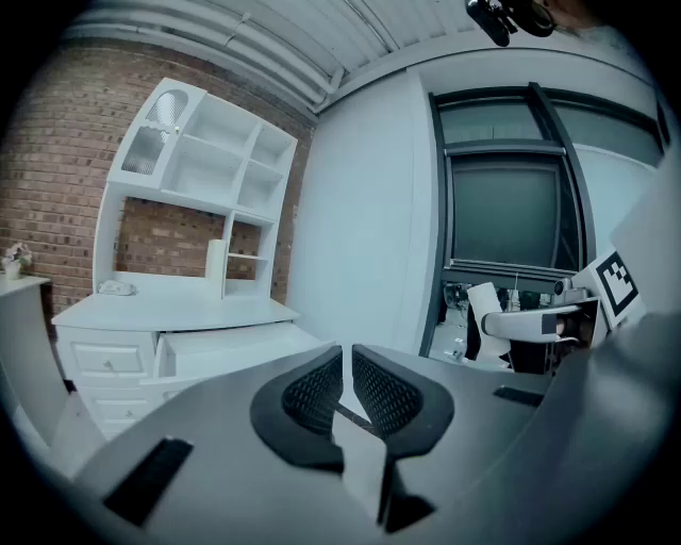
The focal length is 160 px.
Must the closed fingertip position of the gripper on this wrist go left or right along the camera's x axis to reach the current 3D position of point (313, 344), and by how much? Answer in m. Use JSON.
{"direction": "left", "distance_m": 0.132}

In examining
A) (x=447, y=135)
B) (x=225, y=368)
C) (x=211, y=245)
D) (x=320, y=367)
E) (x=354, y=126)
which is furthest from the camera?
(x=354, y=126)

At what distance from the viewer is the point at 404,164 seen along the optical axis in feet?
2.613

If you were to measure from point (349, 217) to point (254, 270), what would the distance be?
0.831 meters

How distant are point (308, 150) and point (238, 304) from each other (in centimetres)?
154.5

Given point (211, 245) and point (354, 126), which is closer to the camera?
point (211, 245)

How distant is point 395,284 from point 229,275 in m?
1.120

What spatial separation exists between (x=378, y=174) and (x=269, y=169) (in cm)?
69.2

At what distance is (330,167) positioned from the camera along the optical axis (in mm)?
1176

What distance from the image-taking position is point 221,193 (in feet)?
2.782

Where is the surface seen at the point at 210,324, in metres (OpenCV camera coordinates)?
(-0.470, 0.189, 0.461)

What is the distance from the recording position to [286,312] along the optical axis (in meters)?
0.775

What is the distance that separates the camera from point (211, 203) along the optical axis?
681mm

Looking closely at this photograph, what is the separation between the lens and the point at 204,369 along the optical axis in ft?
1.231

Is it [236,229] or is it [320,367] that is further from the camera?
[236,229]

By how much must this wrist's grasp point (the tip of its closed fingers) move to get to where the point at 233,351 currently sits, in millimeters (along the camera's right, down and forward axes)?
(-439, 267, 415)

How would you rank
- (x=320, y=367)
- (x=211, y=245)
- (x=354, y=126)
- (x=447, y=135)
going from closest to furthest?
(x=320, y=367)
(x=211, y=245)
(x=447, y=135)
(x=354, y=126)

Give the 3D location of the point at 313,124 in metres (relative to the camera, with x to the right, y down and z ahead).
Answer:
(-0.314, -1.587, 1.360)

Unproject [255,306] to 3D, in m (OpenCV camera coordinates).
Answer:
(-0.456, 0.185, 0.777)

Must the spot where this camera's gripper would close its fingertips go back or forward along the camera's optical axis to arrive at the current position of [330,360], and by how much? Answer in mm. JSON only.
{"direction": "back", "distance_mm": 24}

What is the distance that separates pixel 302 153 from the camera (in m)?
1.348

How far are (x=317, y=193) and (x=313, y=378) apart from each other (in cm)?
137.9

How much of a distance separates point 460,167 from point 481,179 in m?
0.165

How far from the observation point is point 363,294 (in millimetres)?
927

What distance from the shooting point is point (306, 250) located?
4.169ft

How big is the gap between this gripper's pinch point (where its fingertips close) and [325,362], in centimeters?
3.4
